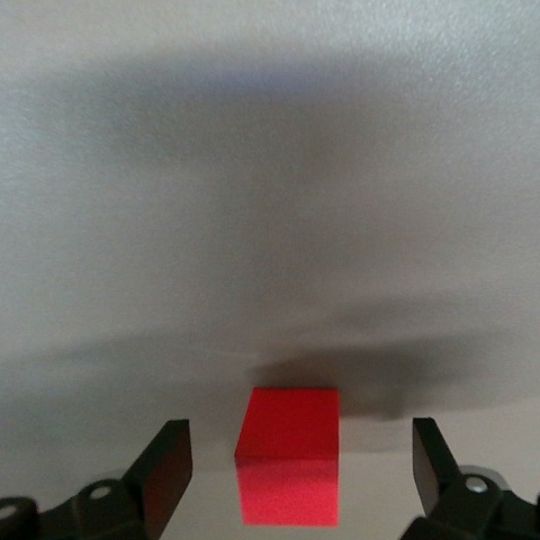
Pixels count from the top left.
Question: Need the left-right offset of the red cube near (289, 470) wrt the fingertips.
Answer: I'd say 0.3 cm left.

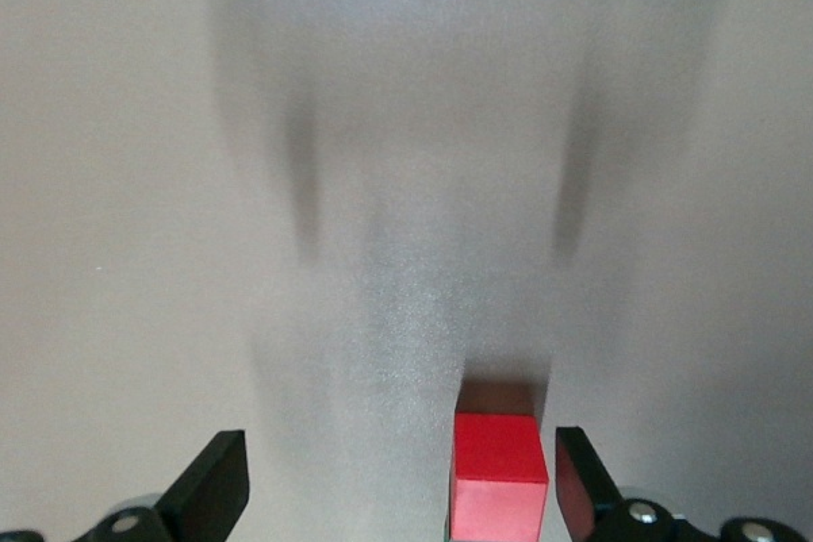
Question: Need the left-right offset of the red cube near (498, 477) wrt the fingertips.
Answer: I'd say 3.4 cm right.

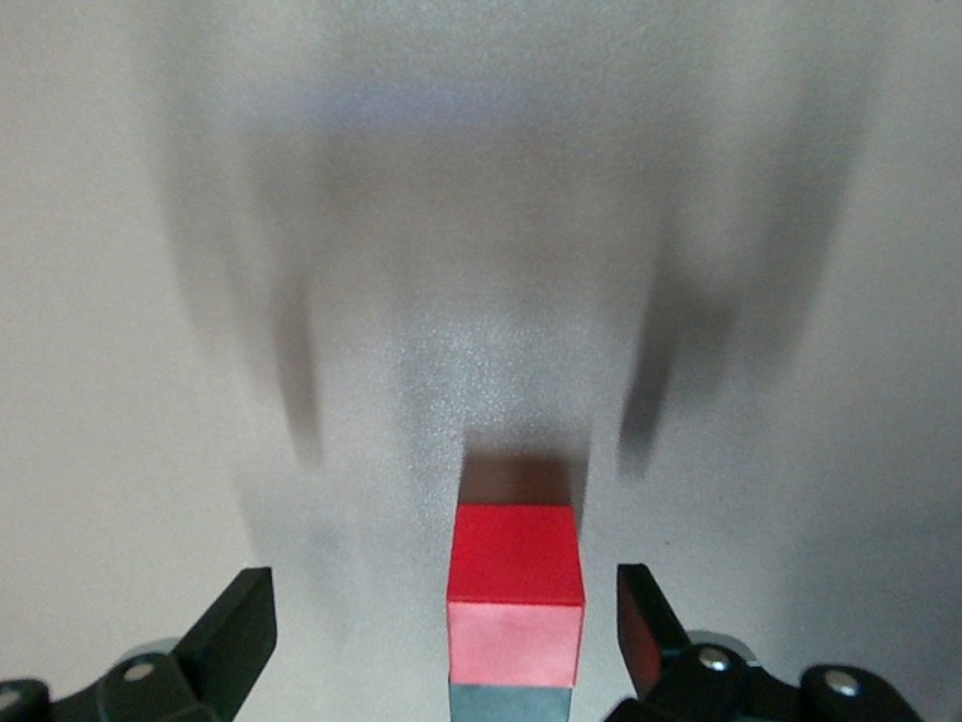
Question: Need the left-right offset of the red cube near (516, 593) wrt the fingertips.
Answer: I'd say 1.9 cm right.

